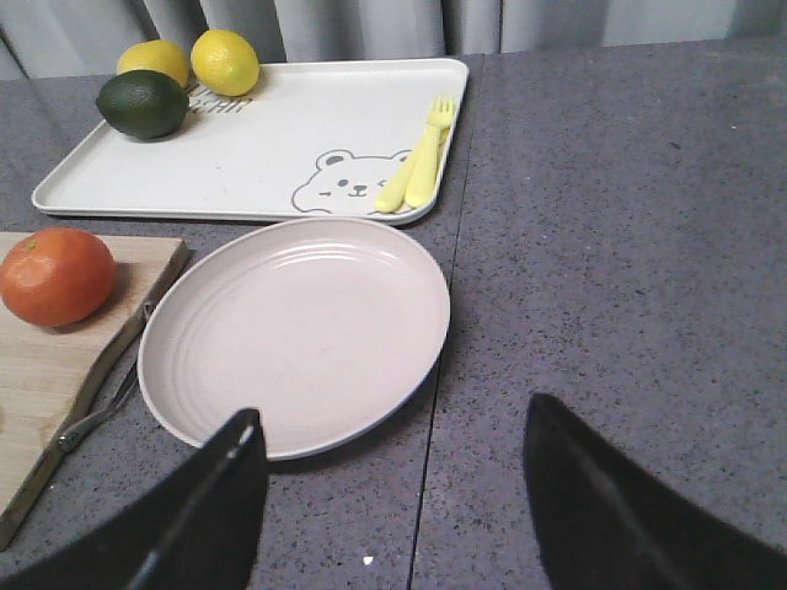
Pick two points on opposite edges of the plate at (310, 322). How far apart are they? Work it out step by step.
Actual span ~ 19.1 cm
Edges: (151, 410), (438, 266)
Span in the image = sqrt((438 - 151)**2 + (410 - 266)**2) = 321 px
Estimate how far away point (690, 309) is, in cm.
36.7
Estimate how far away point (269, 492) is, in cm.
32.4
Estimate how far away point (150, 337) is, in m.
0.384
